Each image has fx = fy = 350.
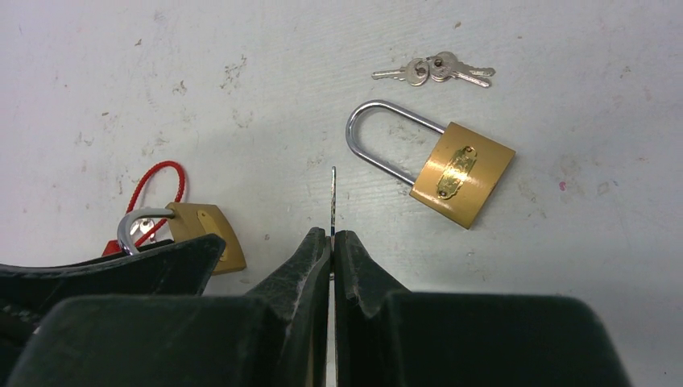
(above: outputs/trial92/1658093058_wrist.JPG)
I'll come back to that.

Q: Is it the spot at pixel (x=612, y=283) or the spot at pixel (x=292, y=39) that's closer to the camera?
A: the spot at pixel (x=612, y=283)
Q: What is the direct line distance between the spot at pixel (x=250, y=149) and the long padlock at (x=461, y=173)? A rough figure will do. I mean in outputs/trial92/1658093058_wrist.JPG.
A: 18 cm
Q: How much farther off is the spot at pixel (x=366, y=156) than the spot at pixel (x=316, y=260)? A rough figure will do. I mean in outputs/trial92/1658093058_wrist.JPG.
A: 15 cm
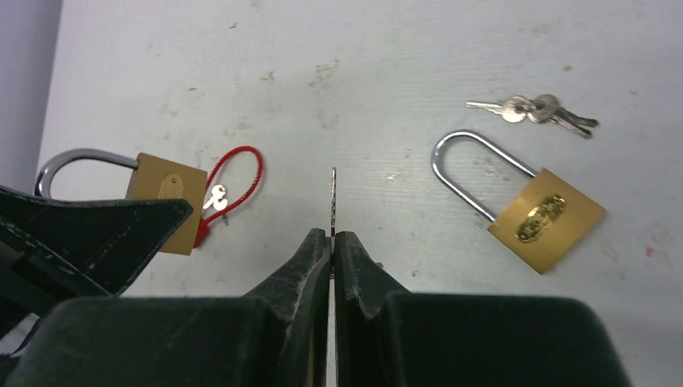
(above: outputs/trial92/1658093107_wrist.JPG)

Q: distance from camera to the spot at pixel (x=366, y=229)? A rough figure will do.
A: 30 cm
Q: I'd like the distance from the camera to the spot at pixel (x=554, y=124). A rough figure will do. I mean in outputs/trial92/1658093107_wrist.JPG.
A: 24 cm
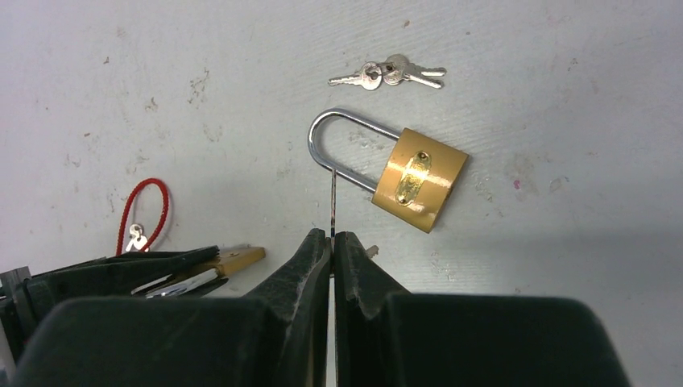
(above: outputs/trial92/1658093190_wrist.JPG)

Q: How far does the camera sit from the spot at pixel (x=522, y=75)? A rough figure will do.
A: 21 cm
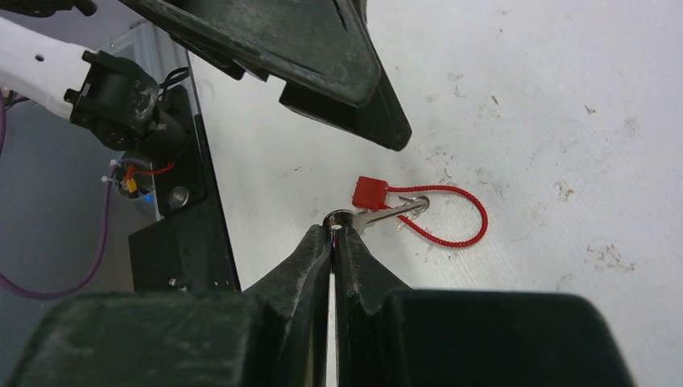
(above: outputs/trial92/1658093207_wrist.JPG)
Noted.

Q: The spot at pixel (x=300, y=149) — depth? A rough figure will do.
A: 44 cm
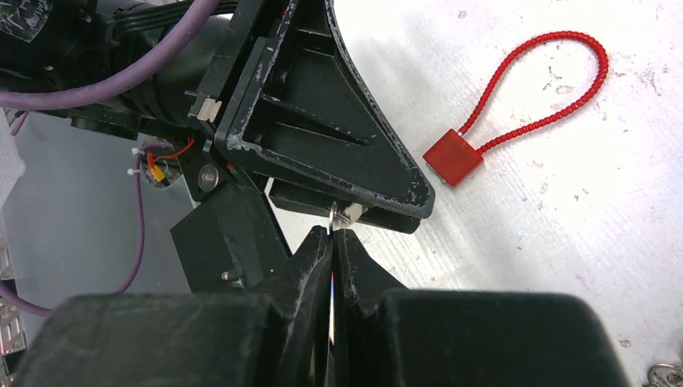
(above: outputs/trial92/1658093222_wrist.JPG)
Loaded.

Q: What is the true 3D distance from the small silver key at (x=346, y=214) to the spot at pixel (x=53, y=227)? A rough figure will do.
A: 58 cm
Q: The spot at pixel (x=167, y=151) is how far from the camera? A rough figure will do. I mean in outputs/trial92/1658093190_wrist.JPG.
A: 35 cm
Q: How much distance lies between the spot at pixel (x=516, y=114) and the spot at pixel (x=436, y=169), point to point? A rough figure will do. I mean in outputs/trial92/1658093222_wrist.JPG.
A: 7 cm
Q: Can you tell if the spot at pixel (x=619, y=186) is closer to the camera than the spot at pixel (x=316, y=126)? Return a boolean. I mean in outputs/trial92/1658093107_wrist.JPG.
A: true
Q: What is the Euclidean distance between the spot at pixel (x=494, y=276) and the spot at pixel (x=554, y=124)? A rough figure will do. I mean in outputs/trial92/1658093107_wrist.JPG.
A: 12 cm
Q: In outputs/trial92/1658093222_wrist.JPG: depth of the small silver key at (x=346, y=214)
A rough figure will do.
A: 16 cm
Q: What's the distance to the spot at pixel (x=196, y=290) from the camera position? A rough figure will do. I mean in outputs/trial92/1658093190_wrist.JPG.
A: 26 cm
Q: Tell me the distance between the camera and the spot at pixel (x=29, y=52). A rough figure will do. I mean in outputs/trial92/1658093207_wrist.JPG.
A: 33 cm
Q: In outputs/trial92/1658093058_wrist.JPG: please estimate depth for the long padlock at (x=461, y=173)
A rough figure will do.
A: 22 cm
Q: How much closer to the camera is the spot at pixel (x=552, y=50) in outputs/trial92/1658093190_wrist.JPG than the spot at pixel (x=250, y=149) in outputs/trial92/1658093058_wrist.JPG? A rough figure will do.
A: 11 cm
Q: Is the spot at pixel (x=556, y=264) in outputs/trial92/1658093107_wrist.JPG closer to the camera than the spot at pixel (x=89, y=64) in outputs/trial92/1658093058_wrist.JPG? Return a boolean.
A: true
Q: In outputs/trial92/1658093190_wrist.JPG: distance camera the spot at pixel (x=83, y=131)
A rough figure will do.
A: 42 cm
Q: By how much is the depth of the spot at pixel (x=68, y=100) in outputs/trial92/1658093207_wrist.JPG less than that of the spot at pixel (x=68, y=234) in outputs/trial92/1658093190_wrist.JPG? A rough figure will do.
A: 10 cm
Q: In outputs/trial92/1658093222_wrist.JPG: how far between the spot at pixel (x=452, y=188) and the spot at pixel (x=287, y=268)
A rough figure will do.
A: 20 cm
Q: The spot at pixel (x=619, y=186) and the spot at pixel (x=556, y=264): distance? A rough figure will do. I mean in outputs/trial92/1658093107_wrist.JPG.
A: 6 cm
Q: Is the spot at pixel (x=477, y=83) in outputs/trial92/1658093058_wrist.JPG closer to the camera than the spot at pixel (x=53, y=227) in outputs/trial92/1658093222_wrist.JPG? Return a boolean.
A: true
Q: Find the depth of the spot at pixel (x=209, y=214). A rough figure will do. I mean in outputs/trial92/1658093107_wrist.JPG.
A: 40 cm
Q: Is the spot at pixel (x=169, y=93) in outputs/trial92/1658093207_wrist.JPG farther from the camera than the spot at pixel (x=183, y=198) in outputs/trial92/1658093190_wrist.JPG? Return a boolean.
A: true
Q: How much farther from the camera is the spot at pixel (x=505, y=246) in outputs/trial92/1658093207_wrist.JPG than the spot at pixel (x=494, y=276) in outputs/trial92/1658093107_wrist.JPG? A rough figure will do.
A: 8 cm
